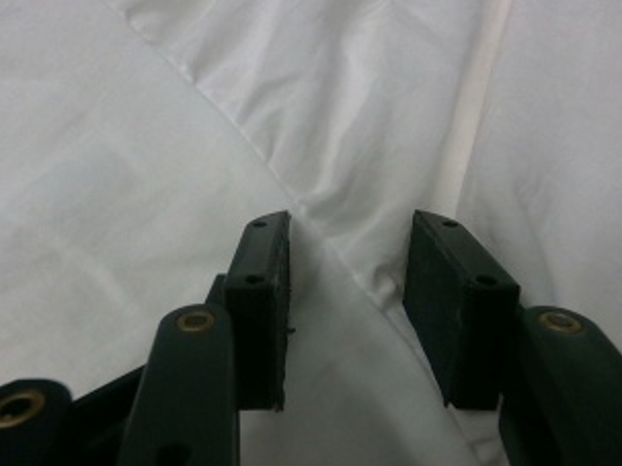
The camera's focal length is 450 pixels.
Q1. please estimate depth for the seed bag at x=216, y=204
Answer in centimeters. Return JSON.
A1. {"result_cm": null}

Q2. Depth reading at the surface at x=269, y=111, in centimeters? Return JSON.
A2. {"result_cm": 15.7}

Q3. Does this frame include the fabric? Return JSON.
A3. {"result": true}

